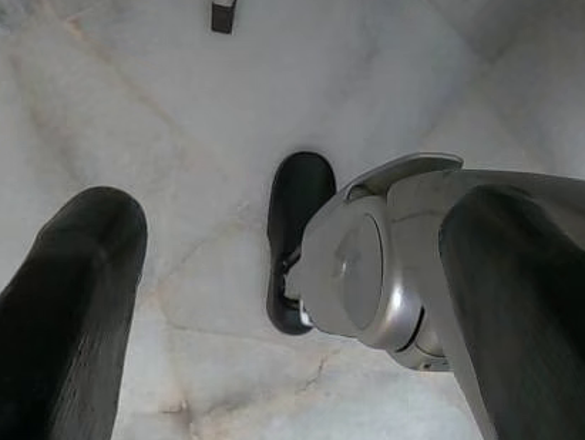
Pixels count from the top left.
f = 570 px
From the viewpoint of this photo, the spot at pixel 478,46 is 24.8 inches away.
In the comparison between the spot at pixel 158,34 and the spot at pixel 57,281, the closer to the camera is the spot at pixel 57,281.
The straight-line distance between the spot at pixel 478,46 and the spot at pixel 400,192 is 17.5 inches.
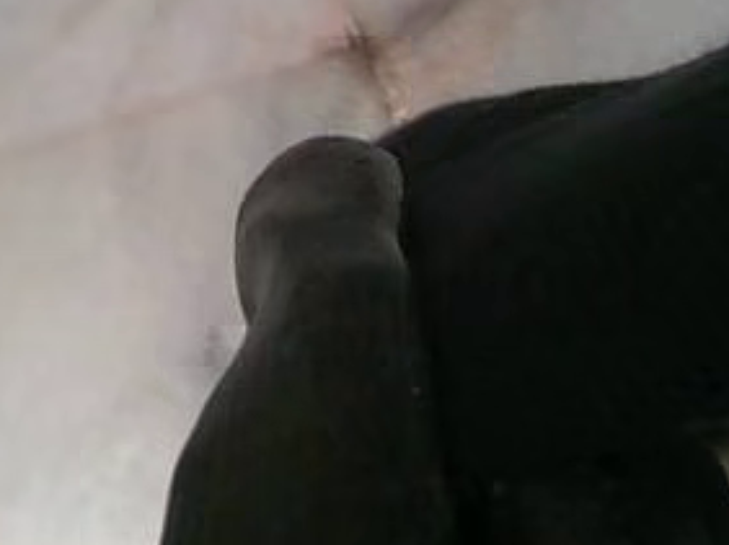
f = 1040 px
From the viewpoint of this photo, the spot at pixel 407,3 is 25.1 inches away.
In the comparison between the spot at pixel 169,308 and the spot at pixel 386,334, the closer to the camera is the spot at pixel 386,334.
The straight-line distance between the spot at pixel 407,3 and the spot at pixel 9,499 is 16.0 inches.
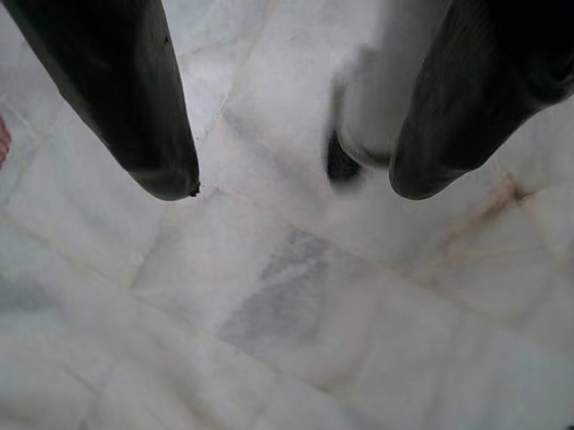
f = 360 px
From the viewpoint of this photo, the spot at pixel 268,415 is 26.6 inches away.
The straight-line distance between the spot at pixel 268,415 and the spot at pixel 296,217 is 15.2 inches.
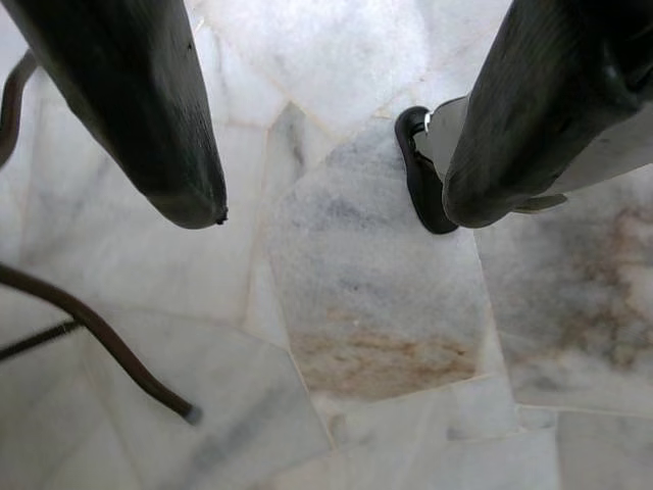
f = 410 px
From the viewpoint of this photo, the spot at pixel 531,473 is 24.0 inches away.
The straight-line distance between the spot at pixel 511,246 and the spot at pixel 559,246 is 2.8 inches.
